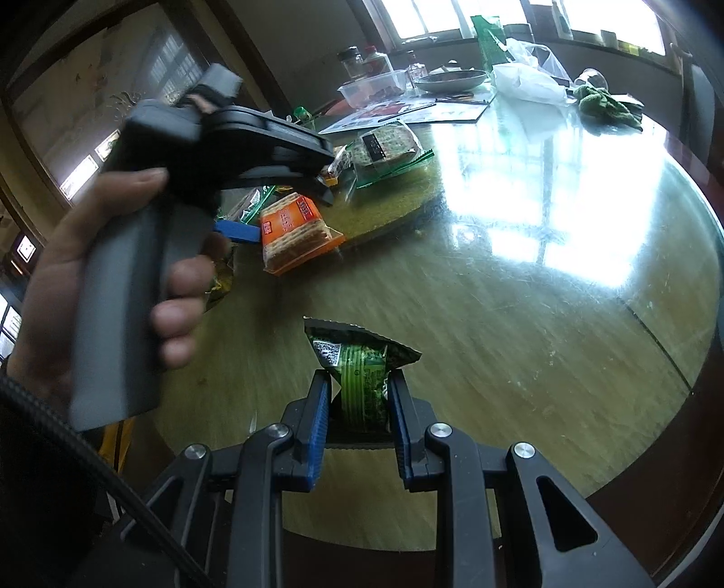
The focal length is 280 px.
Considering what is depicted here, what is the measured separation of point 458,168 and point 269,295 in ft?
0.76

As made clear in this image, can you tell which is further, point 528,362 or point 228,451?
point 528,362

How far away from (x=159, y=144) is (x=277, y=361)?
17.1 centimetres

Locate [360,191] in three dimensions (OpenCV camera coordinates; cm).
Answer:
(0.2, -12.0, 27.4)

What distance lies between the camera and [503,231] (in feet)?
0.64

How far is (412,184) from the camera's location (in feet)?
0.82

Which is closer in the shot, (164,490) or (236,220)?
(164,490)

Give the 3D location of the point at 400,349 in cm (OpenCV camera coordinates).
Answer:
(1.6, 1.7, 10.8)

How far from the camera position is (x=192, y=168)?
9.3 centimetres

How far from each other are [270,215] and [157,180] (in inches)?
6.86

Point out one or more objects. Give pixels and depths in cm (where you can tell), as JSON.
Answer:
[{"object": "white plastic bag", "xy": [525, 76]}, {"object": "metal dish", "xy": [452, 78]}, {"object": "small green snack packet", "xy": [362, 375], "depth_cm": 10.0}, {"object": "green cloth", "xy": [607, 104]}]

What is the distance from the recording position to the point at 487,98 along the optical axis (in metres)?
0.34

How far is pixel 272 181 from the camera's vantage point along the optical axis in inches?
6.04

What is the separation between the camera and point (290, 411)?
89 millimetres

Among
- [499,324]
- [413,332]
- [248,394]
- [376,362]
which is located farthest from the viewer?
[248,394]

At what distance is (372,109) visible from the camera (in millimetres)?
477

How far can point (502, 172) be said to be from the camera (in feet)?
0.74

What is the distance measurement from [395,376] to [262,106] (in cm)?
193.6
